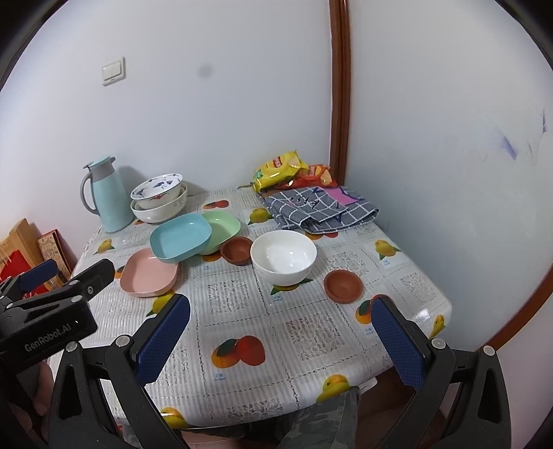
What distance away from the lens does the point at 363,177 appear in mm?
728

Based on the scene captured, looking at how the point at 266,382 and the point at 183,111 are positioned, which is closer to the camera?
the point at 266,382

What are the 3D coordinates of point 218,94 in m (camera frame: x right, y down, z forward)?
(-0.205, -0.464, 0.564)

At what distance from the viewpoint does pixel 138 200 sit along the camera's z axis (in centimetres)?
50.4

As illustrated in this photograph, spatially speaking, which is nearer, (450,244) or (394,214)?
(450,244)

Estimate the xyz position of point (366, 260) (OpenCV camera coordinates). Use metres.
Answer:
(0.186, 0.053, 0.434)

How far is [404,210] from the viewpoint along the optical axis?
56.7 centimetres

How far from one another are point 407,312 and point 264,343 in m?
0.26

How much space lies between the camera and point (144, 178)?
2.042ft

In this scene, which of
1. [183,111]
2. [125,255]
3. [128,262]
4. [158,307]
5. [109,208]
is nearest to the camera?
[158,307]

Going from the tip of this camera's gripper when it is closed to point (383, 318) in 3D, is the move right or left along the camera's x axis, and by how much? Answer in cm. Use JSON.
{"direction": "right", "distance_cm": 5.1}

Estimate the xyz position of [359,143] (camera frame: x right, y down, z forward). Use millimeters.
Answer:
(290, -339, 695)

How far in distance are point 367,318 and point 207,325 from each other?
27.2cm

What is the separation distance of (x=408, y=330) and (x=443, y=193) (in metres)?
0.50

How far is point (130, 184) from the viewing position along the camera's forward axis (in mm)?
610

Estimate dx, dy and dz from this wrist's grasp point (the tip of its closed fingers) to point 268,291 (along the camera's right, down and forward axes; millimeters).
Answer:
(-25, 67, 256)

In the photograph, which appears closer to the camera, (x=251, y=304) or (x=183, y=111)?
(x=251, y=304)

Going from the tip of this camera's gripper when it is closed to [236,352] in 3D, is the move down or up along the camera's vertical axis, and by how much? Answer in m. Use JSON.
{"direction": "down", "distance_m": 0.142}

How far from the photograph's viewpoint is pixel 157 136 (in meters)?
0.57

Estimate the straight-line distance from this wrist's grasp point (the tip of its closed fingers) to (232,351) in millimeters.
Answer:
225

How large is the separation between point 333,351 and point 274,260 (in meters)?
0.21

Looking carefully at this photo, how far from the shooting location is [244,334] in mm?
311

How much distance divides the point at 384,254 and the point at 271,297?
0.885ft

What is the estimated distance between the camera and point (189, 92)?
0.53 meters

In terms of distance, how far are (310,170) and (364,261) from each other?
391mm

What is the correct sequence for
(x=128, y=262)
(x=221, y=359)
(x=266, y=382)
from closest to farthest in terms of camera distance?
(x=266, y=382)
(x=221, y=359)
(x=128, y=262)

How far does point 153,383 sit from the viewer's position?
22.3cm
